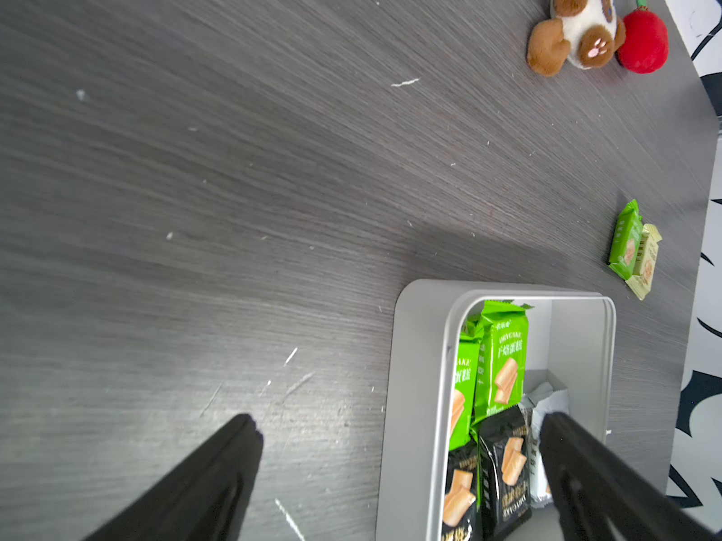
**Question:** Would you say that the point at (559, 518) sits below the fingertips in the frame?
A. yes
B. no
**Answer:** A

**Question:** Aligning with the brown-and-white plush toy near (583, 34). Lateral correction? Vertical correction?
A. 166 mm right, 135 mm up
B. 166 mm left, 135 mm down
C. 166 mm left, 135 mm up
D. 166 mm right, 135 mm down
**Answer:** A

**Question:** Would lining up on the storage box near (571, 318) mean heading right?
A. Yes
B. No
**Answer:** A

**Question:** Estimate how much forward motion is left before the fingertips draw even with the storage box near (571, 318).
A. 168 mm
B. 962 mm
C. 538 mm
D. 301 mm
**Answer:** A

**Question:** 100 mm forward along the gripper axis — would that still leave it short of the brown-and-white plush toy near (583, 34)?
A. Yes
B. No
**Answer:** A

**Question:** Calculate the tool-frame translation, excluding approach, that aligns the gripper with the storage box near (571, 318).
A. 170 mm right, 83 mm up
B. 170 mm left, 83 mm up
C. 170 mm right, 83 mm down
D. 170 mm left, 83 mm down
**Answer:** C

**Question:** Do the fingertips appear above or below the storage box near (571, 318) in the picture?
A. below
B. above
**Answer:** A

